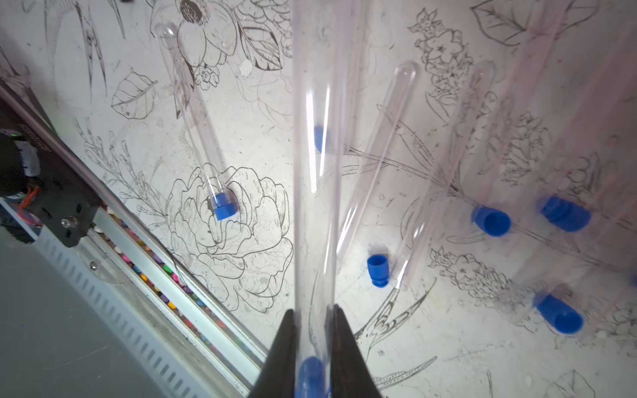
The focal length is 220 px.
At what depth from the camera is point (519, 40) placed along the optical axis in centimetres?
13.8

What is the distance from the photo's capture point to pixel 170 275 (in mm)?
235

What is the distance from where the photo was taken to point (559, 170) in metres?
0.14

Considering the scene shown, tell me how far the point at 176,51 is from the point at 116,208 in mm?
162

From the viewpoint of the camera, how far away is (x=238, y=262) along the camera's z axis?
211 mm

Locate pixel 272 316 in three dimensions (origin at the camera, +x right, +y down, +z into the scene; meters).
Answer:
(-0.038, 0.106, 0.210)

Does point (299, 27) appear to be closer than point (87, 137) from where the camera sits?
Yes

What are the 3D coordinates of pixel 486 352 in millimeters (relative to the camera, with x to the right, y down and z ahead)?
(132, 112, 170)

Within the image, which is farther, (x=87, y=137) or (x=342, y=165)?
(x=87, y=137)

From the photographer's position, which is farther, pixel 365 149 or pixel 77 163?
pixel 77 163

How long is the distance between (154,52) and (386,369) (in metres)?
0.33

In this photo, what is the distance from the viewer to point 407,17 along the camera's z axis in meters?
0.15

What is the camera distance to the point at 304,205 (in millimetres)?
186

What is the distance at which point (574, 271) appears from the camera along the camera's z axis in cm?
14.8

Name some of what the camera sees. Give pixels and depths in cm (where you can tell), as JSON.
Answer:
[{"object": "blue stopper", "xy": [310, 375]}, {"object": "loose stopper", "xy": [378, 270], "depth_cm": 16.6}]

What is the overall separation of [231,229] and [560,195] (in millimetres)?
245

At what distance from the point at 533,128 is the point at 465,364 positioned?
0.17 meters

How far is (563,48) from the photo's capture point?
134mm
